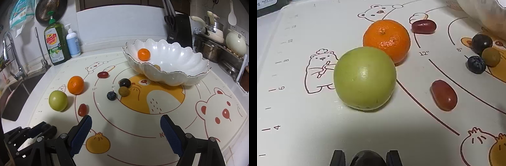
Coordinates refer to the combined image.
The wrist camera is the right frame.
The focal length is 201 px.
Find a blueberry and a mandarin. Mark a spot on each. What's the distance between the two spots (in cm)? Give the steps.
Blueberry: pixel (475, 64), depth ≈ 18.5 cm
Mandarin: pixel (386, 40), depth ≈ 17.9 cm
Gap in the image plane ≈ 9.8 cm
Depth gap = 18.5 - 17.9 = 0.6 cm
Total distance = √(gap in the image plane² + depth gap²) = √(9.8² + 0.6²) = 9.8 cm
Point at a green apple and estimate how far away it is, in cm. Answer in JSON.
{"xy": [364, 83], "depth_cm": 13.6}
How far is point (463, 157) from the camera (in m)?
0.131
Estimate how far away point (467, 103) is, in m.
0.165
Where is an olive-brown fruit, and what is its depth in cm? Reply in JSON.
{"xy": [491, 56], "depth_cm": 18.9}
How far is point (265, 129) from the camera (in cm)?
15.7
